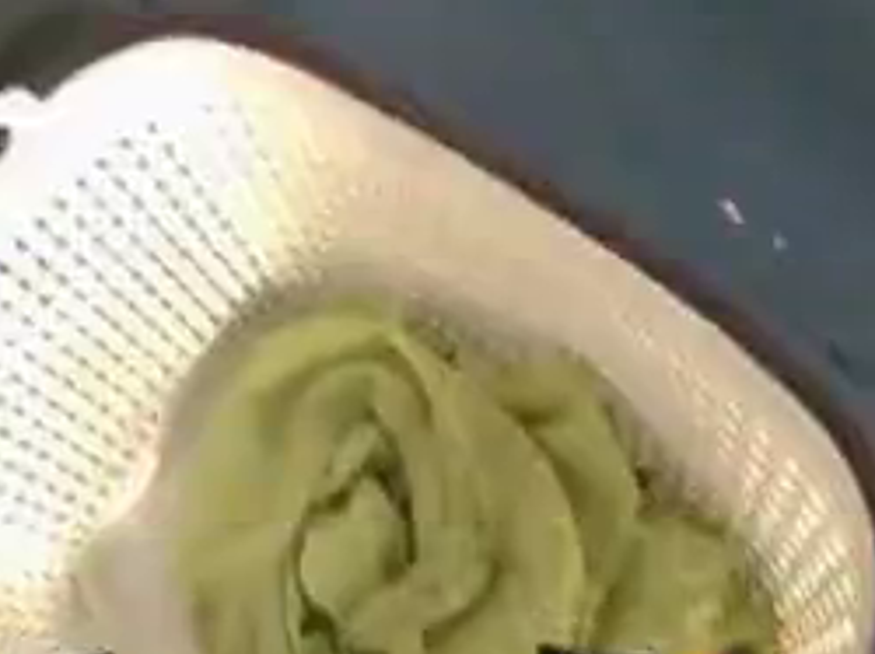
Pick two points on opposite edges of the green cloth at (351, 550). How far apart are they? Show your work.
Real size ≈ 22.7 cm
Opposite edges: (192, 608), (627, 452)
Apparent size = √((627 - 192)² + (608 - 452)²) = 462 px
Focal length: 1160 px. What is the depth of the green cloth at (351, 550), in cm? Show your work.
Depth = focal length × real size / apparent size = 1160 × 22.7 / 462 = 57.0 cm
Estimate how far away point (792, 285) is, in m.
0.580
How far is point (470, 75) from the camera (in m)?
0.677
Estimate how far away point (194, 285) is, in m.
0.589
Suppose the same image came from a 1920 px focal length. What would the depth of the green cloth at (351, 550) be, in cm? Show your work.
Depth = focal length × real size / apparent size = 1920 × 22.7 / 462 = 94.3 cm
